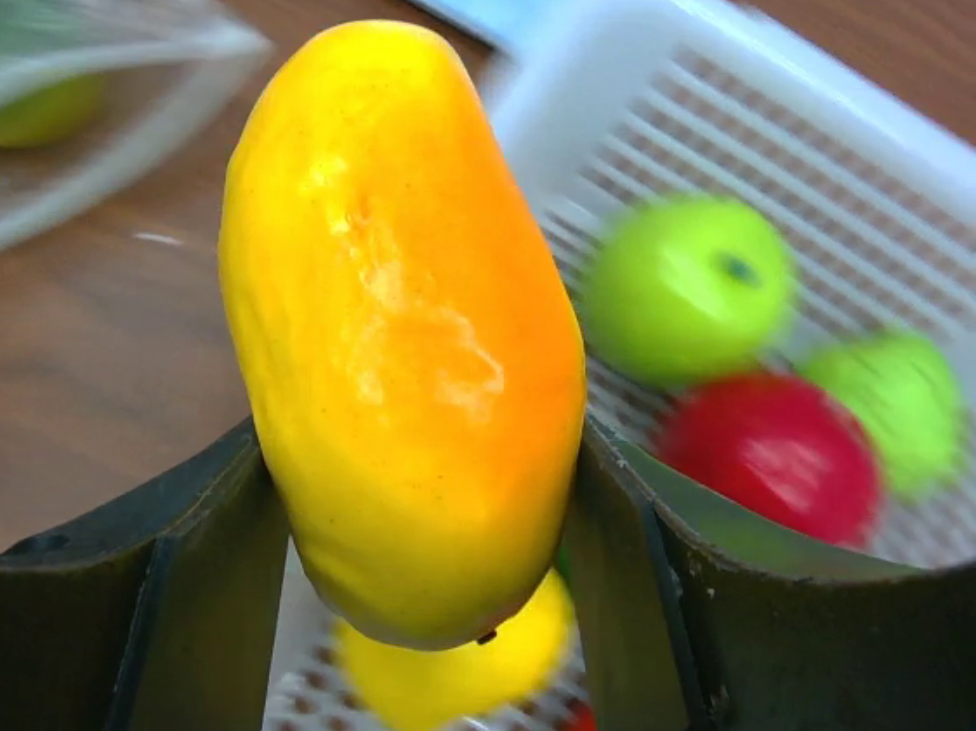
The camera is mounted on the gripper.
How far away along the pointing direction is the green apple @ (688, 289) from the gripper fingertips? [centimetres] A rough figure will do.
9
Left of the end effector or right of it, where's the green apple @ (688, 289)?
right
